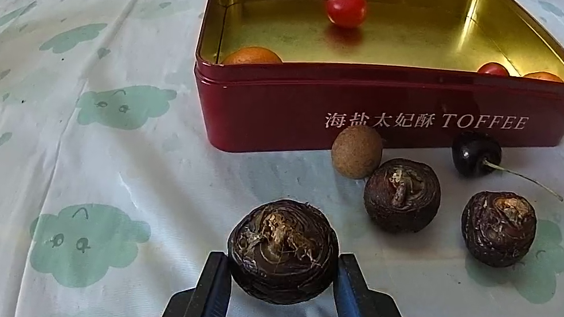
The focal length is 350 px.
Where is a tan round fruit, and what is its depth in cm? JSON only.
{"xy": [356, 148], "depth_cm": 15.4}
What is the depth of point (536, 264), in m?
0.136
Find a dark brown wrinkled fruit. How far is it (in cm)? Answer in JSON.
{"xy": [283, 249], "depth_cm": 11.1}
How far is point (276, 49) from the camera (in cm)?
23.7
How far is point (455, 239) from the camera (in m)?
0.147
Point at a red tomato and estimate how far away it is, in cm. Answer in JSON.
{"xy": [347, 8], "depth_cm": 24.2}
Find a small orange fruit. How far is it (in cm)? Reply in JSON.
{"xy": [264, 53], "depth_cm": 18.1}
